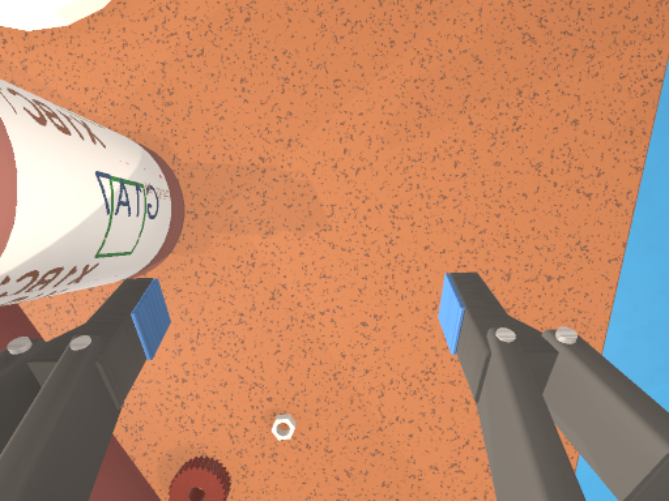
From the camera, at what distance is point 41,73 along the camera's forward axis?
181 mm

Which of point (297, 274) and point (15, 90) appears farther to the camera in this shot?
point (297, 274)

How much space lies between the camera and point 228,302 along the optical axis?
18.4 cm

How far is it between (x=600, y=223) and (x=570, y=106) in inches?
2.18

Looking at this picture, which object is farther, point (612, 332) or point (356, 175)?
point (612, 332)

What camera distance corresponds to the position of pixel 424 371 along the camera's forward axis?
0.605 feet

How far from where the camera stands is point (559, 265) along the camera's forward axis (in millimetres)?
182

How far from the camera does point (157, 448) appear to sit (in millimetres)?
187

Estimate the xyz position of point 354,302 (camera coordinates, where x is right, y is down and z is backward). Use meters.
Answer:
(0.009, 0.024, -0.183)

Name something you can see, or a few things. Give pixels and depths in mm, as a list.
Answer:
- nut [278, 431]: 184 mm
- gear [200, 476]: 178 mm

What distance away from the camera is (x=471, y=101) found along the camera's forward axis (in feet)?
0.59

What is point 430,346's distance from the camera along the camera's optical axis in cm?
18.4

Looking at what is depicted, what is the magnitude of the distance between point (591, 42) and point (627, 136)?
46mm

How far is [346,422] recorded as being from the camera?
186mm

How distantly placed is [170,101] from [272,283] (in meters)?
0.10

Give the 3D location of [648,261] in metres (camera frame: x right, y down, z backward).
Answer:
(0.781, 0.028, -0.978)

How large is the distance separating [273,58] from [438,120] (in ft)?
0.26
